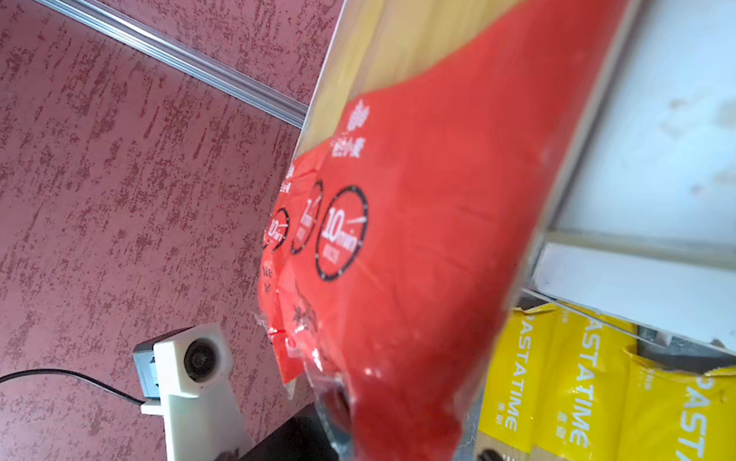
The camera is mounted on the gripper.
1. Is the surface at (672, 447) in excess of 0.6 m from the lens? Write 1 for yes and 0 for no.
0
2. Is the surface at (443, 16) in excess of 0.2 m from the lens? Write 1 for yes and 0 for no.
0
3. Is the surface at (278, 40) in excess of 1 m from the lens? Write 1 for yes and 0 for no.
0
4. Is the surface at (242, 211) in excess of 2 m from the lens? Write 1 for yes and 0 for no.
0
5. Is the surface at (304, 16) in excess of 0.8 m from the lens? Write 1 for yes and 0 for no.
0
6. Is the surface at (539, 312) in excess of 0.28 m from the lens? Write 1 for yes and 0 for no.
1
